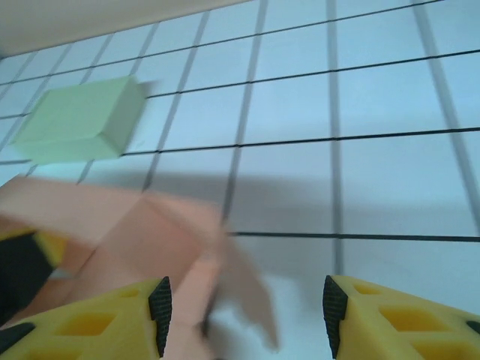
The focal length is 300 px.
Camera-relative depth: does the paper box at x=129, y=236 move closer or farther to get to the green box at x=79, y=123? Return JSON.
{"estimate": "farther"}

What's the sideways direction that gets the gripper clear of the green box at x=79, y=123? Return JSON.
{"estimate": "right"}

Would you say my fingertips are to the left of the paper box at x=129, y=236? Return JSON.
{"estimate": false}

Up or down in the image: which way must the green box at x=79, y=123 move to reach the paper box at x=129, y=236? Return JSON.
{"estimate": "down"}

